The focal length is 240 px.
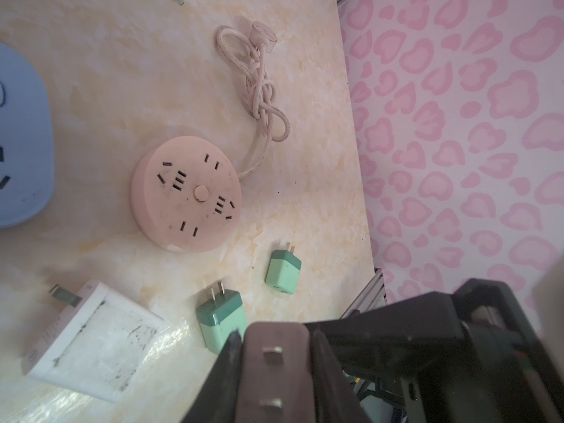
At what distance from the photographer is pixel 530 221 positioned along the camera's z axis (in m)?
0.501

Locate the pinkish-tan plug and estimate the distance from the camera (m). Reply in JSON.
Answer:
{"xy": [275, 381], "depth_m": 0.065}

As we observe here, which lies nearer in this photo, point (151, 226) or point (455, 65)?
point (151, 226)

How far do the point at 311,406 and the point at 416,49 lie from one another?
0.722 m

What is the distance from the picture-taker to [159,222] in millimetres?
183

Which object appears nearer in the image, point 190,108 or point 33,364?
point 33,364

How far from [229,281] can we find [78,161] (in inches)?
6.74

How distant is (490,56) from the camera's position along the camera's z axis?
50.0 centimetres

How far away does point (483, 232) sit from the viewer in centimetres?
54.6

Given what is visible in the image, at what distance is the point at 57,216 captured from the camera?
0.518ft

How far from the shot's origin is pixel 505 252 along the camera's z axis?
1.738 feet

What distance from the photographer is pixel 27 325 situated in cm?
14.3

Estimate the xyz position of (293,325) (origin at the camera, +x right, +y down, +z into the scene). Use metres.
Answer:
(0.004, 0.036, 0.080)

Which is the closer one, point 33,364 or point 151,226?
point 33,364

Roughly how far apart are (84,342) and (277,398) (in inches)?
5.73

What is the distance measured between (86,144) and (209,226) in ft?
0.361

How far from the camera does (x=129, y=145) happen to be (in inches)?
7.77

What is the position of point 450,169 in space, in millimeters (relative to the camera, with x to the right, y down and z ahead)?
(393, -93, 565)

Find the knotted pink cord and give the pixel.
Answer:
(259, 84)
